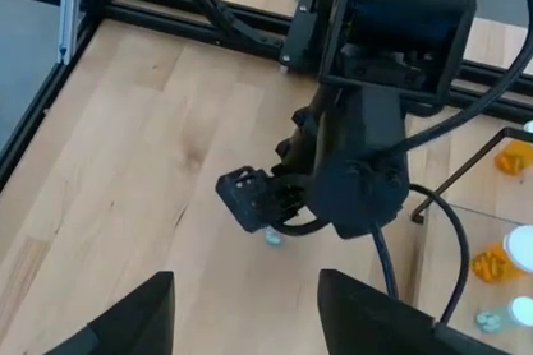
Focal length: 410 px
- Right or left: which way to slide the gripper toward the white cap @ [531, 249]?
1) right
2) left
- 1)
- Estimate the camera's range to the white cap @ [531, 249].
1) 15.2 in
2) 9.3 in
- 1)
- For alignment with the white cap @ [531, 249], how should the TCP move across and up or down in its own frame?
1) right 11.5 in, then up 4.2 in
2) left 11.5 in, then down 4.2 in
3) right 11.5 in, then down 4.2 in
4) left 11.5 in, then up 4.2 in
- 3)
